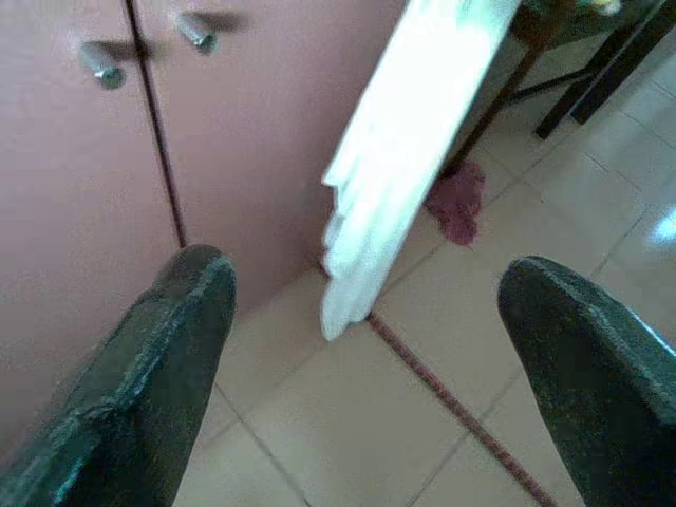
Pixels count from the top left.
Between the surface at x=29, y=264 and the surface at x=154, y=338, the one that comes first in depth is the surface at x=154, y=338.
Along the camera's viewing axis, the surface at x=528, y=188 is 1081 millimeters out.
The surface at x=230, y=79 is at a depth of 328 millimeters.
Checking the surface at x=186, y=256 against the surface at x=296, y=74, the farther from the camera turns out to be the surface at x=296, y=74.
